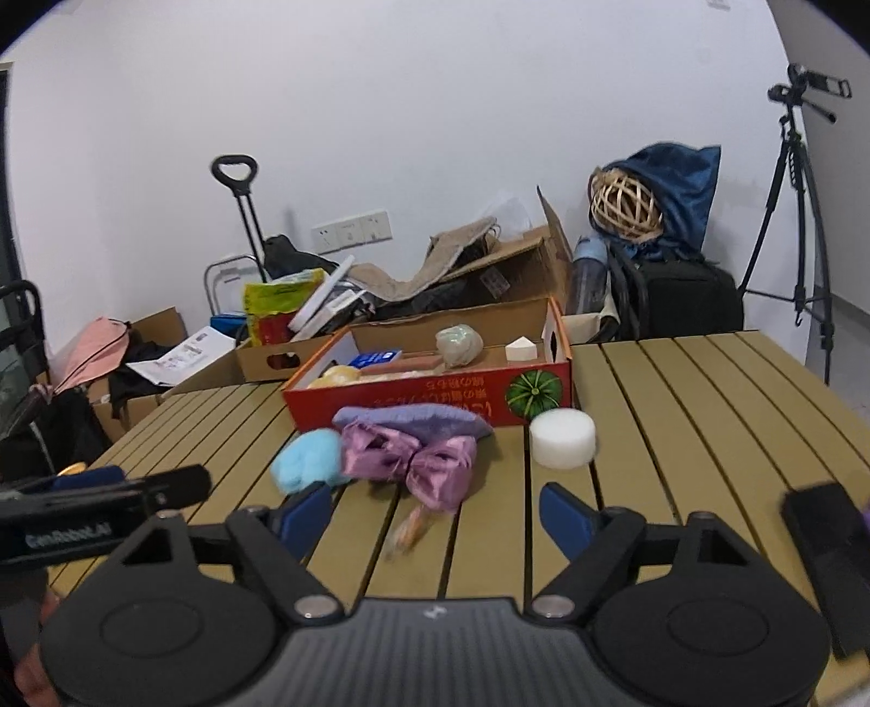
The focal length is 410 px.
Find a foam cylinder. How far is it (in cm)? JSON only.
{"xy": [563, 438], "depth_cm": 32.7}
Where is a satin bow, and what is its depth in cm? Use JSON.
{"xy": [408, 460], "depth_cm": 34.6}
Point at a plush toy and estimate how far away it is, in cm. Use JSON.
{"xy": [308, 460], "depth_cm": 37.1}
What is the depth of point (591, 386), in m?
0.450
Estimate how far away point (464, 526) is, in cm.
30.2
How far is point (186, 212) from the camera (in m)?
1.161
